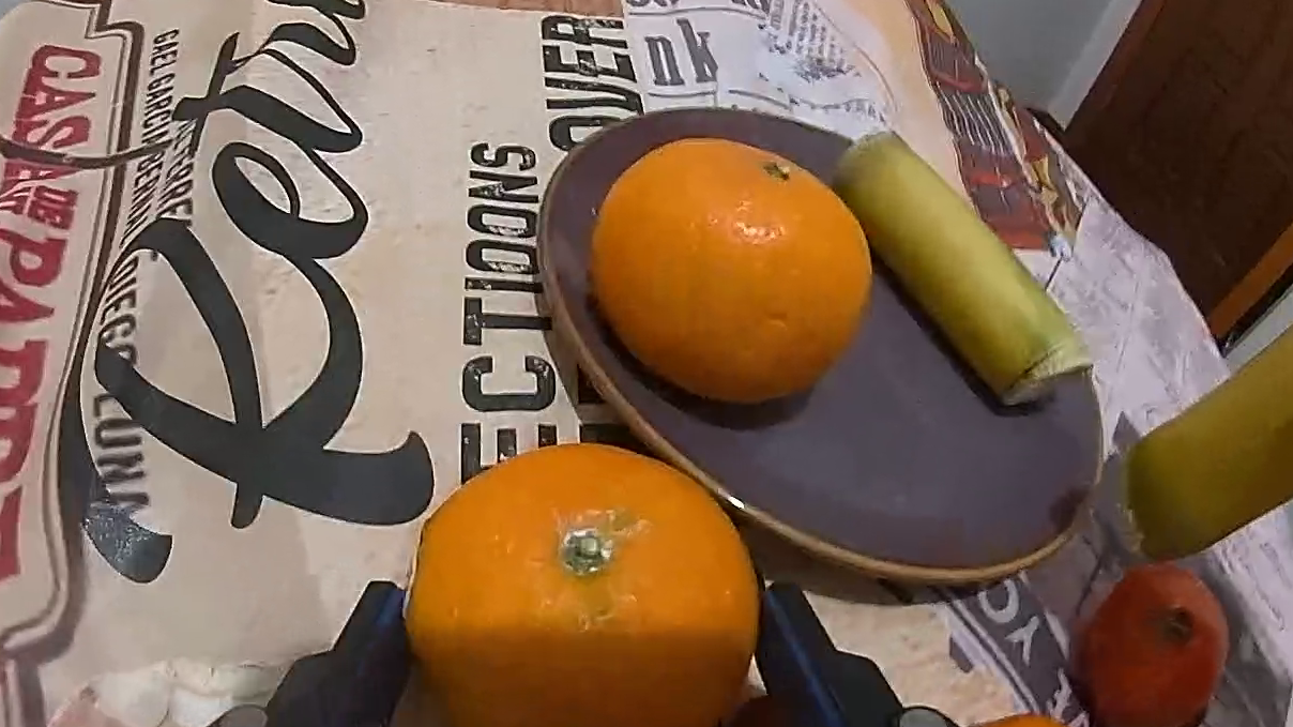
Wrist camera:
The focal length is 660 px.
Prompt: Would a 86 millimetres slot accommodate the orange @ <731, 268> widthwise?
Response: yes

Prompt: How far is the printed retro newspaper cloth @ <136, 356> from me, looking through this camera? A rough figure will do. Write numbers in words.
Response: one hundred forty-one millimetres

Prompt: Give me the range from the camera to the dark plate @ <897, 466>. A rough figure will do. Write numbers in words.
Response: one hundred sixty-three millimetres

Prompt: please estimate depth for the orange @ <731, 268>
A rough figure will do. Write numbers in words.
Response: one hundred thirty-six millimetres

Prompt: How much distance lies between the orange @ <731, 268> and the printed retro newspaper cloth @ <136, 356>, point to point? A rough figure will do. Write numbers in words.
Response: one hundred forty-nine millimetres

